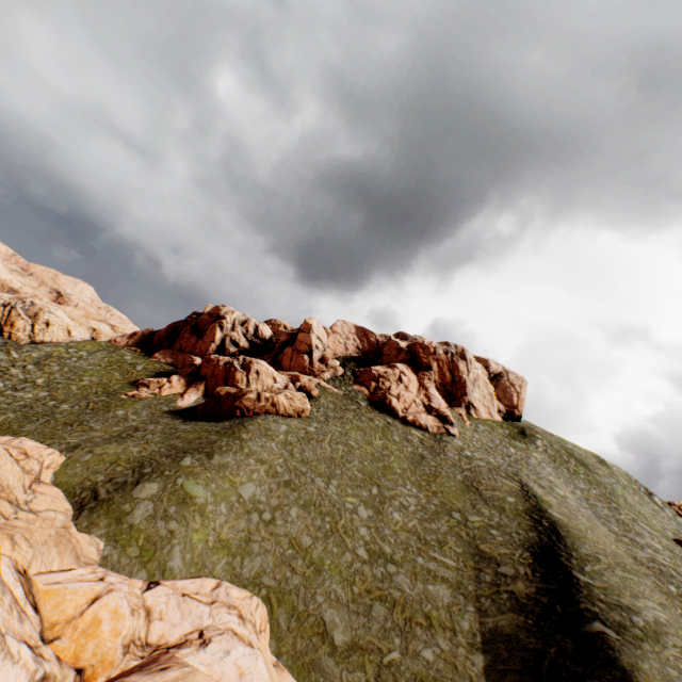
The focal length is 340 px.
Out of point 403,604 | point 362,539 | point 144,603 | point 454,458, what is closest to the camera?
point 144,603

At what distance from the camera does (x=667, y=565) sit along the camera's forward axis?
3244 centimetres

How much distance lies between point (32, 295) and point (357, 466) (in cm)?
5587

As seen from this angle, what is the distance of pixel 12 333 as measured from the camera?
43.6 m

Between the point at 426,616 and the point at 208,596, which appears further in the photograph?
the point at 426,616

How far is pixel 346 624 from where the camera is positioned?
1748 centimetres

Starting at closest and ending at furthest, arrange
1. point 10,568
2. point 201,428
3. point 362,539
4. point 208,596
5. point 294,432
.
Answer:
point 10,568 < point 208,596 < point 362,539 < point 201,428 < point 294,432

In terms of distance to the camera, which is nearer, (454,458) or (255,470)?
(255,470)

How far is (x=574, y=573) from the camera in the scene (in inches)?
833

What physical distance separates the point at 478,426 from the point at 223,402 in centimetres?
3659

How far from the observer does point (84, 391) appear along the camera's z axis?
36.6 m

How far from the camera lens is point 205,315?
54844mm

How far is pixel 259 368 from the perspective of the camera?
43750 millimetres

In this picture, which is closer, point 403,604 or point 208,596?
point 208,596

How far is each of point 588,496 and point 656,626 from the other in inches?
1201

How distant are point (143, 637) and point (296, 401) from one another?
86.6 feet

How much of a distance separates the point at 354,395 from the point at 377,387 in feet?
13.7

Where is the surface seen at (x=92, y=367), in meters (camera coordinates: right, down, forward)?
(-31.01, 3.25, 42.50)

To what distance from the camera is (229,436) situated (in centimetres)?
2822

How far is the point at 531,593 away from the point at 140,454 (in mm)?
26630

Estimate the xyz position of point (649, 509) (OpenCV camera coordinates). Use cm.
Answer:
(4487, 2456, 4959)

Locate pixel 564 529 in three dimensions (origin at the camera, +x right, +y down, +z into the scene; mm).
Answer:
(17697, 14909, 27031)

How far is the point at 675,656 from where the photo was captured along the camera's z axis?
15.6 m
